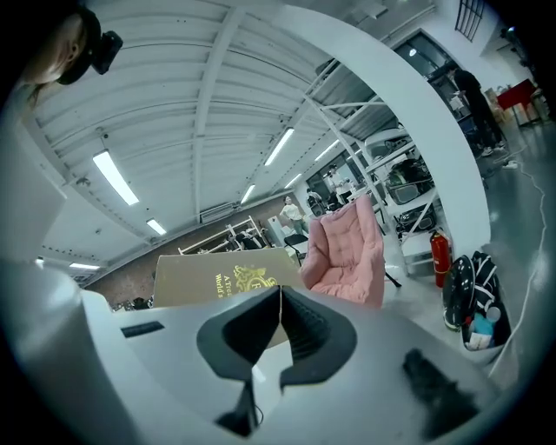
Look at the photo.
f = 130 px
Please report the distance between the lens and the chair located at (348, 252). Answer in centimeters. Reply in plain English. The camera sees the chair located at (348, 252) at a depth of 98.5 cm.
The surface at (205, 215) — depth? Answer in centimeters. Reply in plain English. The distance from the camera to the surface at (205, 215) is 435.9 cm.
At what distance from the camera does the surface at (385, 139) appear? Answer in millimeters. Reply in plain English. The surface at (385, 139) sits 788 mm from the camera.
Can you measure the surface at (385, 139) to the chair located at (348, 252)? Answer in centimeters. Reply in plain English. A string stretched from the surface at (385, 139) to the chair located at (348, 252) would measure 97.9 cm.
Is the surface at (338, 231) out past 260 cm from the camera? No.
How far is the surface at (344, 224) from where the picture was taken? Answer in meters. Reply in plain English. In camera coordinates, the surface at (344, 224) has a depth of 1.050 m.
